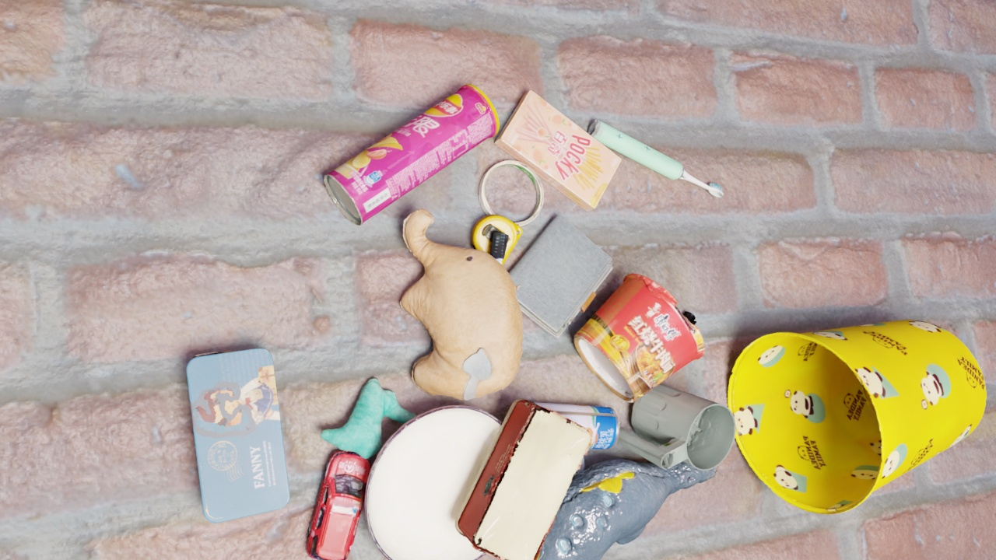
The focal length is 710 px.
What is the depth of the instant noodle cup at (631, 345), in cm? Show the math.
Edge pixels: (675, 298), (598, 377)
True size across the line of sight ≈ 13.8 cm
Size in pixels = √((675 - 598)² + (377 - 298)²) = 110 px
Distance = focal length × true size / size in pixels = 710 × 13.8 / 110 = 89.1 cm
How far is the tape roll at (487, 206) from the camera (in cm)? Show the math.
Edge pixels: (518, 161), (519, 226)
True size across the line of sight ≈ 8.3 cm
Size in pixels = √((519 - 518)² + (226 - 161)²) = 65 px
Distance = focal length × true size / size in pixels = 710 × 8.3 / 65 = 90.7 cm
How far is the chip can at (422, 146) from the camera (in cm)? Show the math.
Edge pixels: (335, 204), (489, 101)
True size across the line of sight ≈ 21.8 cm
Size in pixels = √((489 - 335)² + (204 - 101)²) = 185 px
Distance = focal length × true size / size in pixels = 710 × 21.8 / 185 = 83.7 cm
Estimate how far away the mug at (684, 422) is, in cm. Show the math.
Edge pixels: (631, 406), (734, 442)
True size across the line of sight ≈ 13.6 cm
Size in pixels = √((734 - 631)² + (442 - 406)²) = 109 px
Distance = focal length × true size / size in pixels = 710 × 13.6 / 109 = 88.6 cm
